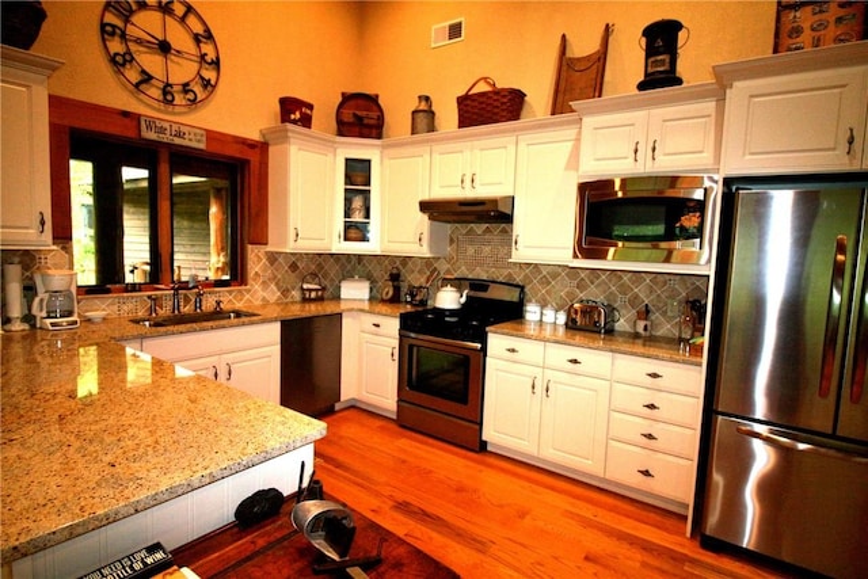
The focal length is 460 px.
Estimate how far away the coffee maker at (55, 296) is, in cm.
253.5
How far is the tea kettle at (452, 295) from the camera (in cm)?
351.8
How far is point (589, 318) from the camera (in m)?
3.121
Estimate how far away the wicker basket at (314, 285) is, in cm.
416.6
